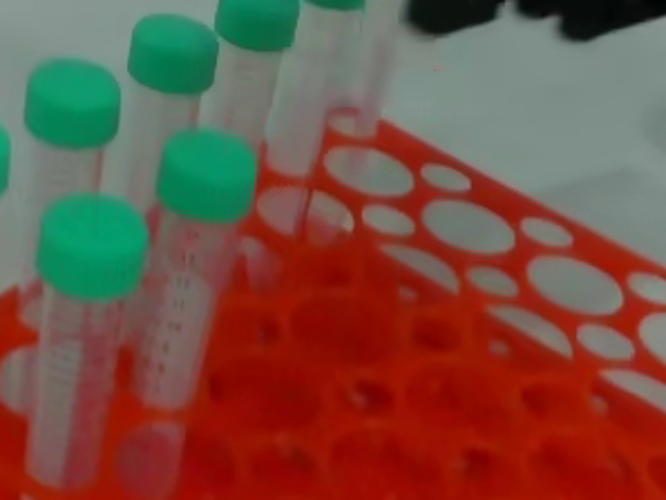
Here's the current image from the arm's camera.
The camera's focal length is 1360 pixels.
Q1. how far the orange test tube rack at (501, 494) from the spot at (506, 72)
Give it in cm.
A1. 33 centimeters

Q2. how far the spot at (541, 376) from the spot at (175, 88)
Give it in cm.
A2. 13 centimeters

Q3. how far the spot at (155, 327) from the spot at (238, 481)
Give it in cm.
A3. 4 centimeters

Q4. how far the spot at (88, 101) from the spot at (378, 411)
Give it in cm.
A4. 11 centimeters

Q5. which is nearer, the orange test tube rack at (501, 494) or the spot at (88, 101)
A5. the spot at (88, 101)

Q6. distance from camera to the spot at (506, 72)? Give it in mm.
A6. 621 millimeters

